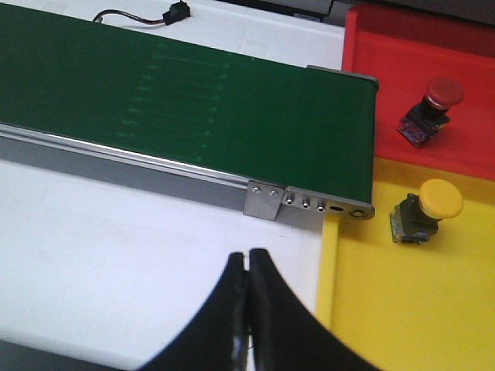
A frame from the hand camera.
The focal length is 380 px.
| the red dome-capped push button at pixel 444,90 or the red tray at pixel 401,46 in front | the red dome-capped push button |
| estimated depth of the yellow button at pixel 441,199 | 13 inches |
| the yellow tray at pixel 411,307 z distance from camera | 14 inches |
